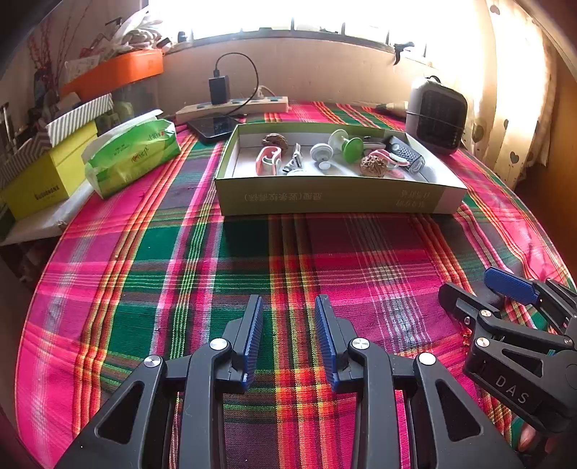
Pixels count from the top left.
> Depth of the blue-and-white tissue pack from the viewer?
blue-and-white tissue pack not found
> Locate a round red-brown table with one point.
not in this picture
